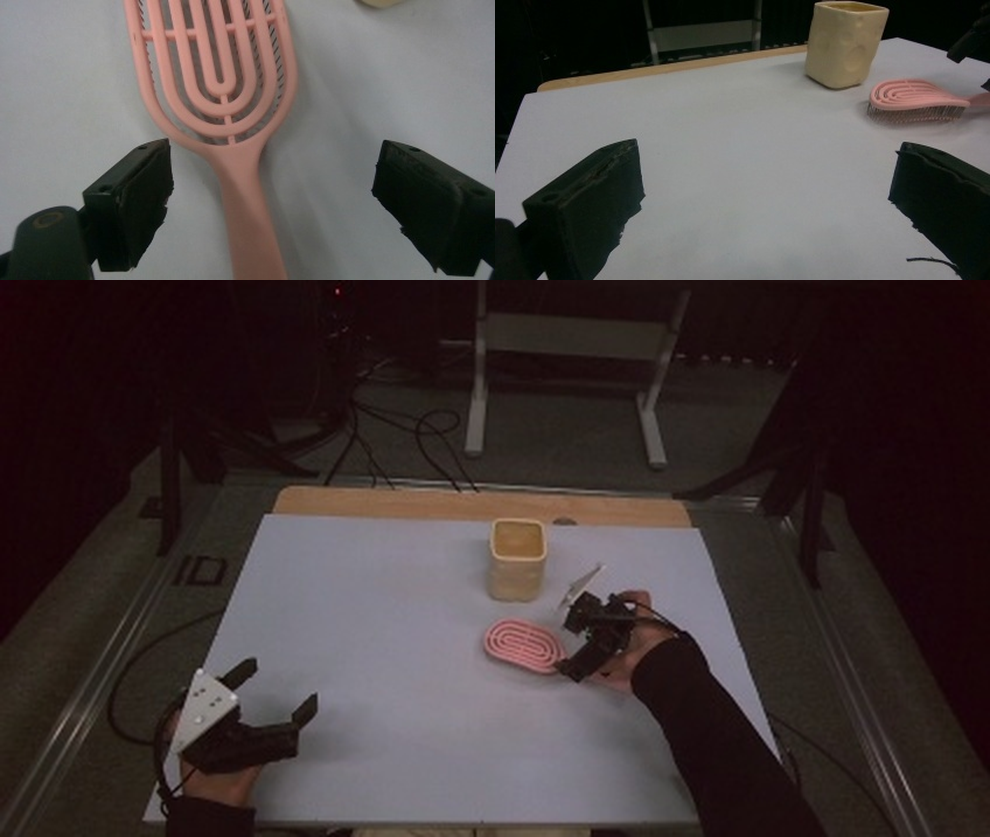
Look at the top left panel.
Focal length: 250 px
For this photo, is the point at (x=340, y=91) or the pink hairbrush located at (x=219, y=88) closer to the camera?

pink hairbrush located at (x=219, y=88)

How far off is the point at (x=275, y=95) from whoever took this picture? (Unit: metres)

0.124

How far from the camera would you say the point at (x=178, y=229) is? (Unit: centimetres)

14.3

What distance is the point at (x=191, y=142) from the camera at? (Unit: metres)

0.121

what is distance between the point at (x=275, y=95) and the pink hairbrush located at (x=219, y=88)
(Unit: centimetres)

2.7

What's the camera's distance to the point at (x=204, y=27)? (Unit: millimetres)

120

